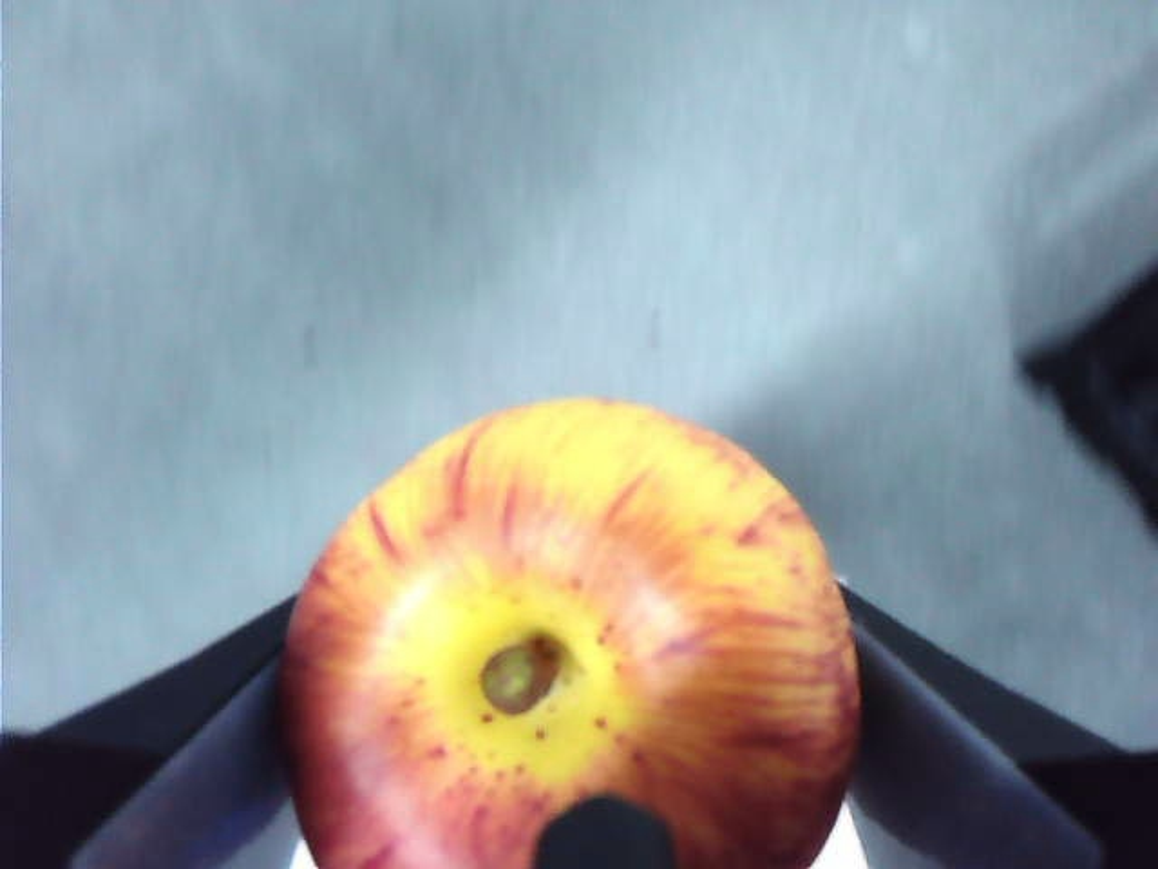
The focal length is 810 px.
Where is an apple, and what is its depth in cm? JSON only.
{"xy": [581, 605], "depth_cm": 8.5}
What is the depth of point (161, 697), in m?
0.086
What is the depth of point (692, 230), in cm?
30.7
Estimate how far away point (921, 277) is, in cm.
31.6
